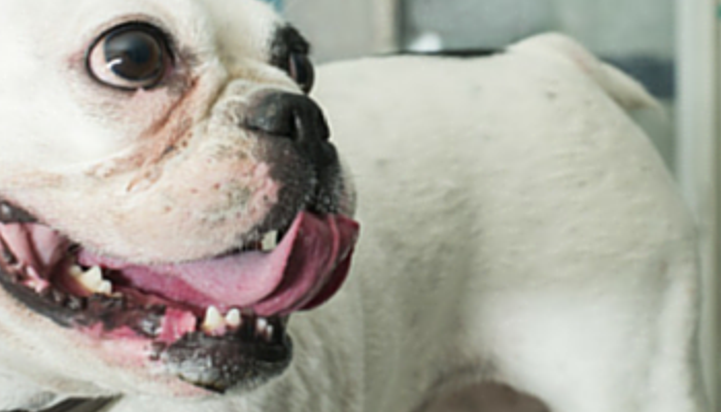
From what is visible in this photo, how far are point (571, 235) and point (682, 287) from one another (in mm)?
121

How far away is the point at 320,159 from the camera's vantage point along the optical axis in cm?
70

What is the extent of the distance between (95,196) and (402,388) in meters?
0.51

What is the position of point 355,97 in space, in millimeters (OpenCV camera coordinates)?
(-4, -91, 1096)

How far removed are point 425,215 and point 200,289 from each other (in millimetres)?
390

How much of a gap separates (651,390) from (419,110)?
1.02 ft

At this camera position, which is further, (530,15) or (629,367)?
(530,15)

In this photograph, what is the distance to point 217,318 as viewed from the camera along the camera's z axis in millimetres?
677

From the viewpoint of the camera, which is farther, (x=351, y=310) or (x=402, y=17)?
(x=402, y=17)

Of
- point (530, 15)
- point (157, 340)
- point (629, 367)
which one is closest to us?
point (157, 340)

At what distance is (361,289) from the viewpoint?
996mm

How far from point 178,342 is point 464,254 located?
18.7 inches

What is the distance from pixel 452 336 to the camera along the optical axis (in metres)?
1.14

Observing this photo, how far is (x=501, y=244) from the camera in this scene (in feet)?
3.66

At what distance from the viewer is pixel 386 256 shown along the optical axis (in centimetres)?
103

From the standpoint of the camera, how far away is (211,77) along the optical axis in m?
0.70

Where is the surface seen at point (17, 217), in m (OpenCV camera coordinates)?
(-0.18, 0.01, 0.67)

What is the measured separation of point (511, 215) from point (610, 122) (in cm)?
14

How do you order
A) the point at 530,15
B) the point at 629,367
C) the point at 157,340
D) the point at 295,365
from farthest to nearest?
the point at 530,15, the point at 629,367, the point at 295,365, the point at 157,340

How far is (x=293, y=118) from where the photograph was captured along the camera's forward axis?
0.69m

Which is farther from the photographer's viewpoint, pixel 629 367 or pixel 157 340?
pixel 629 367

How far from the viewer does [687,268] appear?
117 cm

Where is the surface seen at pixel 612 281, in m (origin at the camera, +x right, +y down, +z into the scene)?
(0.21, 0.06, 1.11)
